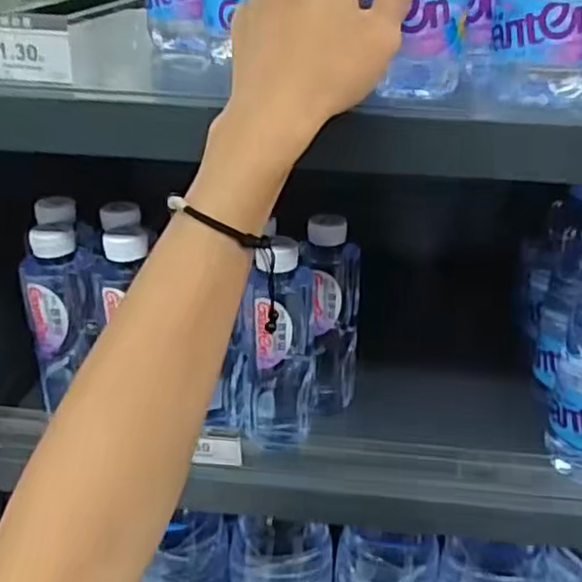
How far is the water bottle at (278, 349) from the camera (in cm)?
53.5
